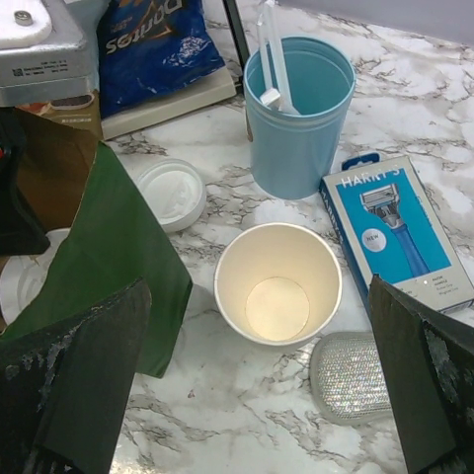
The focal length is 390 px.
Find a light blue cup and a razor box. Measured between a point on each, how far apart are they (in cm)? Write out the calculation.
Light blue cup: pixel (293, 147), depth ≈ 39.3 cm
Razor box: pixel (390, 231), depth ≈ 44.7 cm
Difference in the image plane ≈ 14.2 cm
Depth difference = 44.7 − 39.3 = 5.4 cm
Distance = √(difference in the image plane² + depth difference²) = √(14.2² + 5.4²) = 15.2 cm
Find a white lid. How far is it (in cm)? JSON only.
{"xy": [173, 190], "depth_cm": 47.3}
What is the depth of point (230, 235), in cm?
47.4
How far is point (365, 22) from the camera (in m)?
0.619
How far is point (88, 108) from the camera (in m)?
0.466
